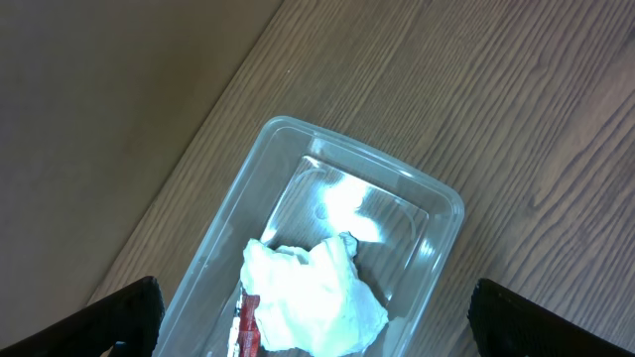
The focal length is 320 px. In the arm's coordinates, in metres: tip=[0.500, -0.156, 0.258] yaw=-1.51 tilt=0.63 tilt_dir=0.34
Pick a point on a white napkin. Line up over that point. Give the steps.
White napkin: at (320, 313)
Spot straight below the gripper: (363, 251)
Error right in the image ≈ -0.040 m
Error up in the image ≈ -0.059 m
Image right, in the arm's axes = (cos(yaw), sin(yaw)) = (cos(-1.51), sin(-1.51)) = (0.061, -0.998)
Image up, in the arm's axes = (-sin(yaw), cos(yaw)) = (0.998, 0.061)
Move = error right × image right + error up × image up = -0.040 × (0.061, -0.998) + (-0.059) × (0.998, 0.061) = (-0.061, 0.036) m
Goal = tip + move = (0.500, -0.156) + (-0.061, 0.036) = (0.439, -0.120) m
Distance to move = √((-0.061)² + 0.036²) = 0.071 m
Lined up before the move (within 0.02 m)? 0.071 ≥ 0.02, so no
